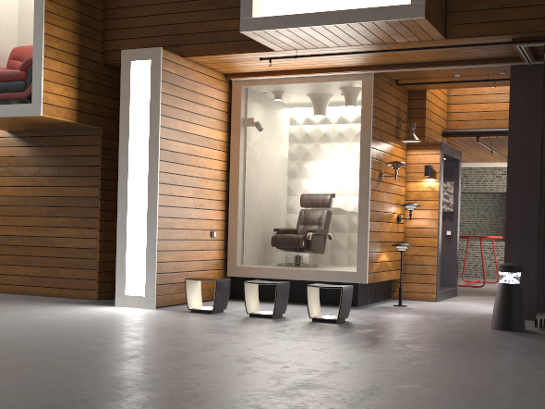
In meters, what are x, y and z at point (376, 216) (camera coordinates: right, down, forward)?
(1.36, 0.15, 10.72)

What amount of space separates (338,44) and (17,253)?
5.22 m

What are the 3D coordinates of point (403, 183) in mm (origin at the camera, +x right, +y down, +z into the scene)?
(1900, -299, 11884)

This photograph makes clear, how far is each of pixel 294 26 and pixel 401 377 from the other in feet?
14.3

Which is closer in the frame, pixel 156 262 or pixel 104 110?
pixel 156 262

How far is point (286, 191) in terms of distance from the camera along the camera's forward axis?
1271 cm

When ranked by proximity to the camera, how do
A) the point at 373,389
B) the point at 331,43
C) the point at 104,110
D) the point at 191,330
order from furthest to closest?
the point at 104,110
the point at 331,43
the point at 191,330
the point at 373,389

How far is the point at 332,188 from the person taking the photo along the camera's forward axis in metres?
12.4

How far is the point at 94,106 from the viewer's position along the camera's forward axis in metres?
10.5

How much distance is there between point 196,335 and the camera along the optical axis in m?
7.35

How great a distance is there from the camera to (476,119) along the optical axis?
42.7 feet

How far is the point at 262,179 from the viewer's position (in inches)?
469

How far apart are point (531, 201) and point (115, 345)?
18.1 ft

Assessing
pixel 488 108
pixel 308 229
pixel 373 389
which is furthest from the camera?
pixel 488 108

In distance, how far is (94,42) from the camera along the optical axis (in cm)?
1051

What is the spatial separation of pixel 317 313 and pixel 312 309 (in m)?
0.13

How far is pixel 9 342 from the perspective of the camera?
21.6ft

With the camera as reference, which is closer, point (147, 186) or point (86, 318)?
point (86, 318)

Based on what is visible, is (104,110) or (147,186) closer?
(147,186)

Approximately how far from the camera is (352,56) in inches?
388

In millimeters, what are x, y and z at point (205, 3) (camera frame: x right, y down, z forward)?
(-812, -2436, 10084)

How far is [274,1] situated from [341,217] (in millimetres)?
4069

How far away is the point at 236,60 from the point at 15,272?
13.7ft
